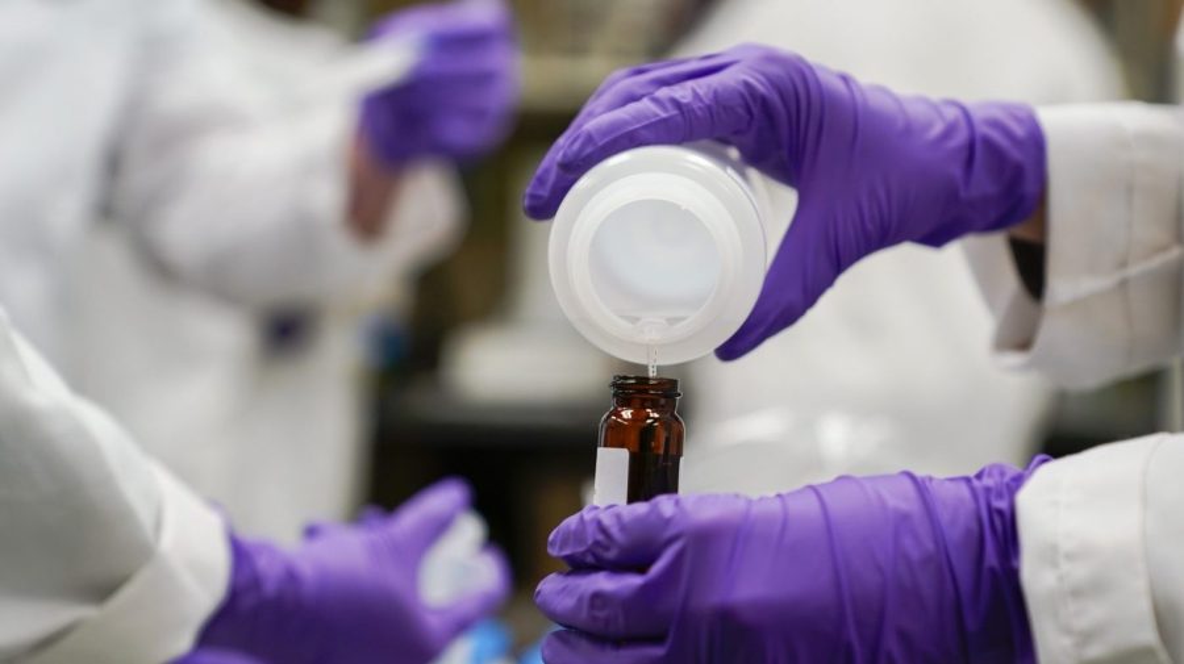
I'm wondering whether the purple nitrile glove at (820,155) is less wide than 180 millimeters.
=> Yes.
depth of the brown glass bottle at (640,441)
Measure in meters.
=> Roughly 0.678 meters.
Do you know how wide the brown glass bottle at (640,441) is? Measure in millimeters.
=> Roughly 29 millimeters.
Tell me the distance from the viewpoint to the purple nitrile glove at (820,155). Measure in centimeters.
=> Roughly 76.7 centimeters.
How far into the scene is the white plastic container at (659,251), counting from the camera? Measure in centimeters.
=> Roughly 69.4 centimeters.
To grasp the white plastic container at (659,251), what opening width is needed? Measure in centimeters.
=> Roughly 8.0 centimeters.
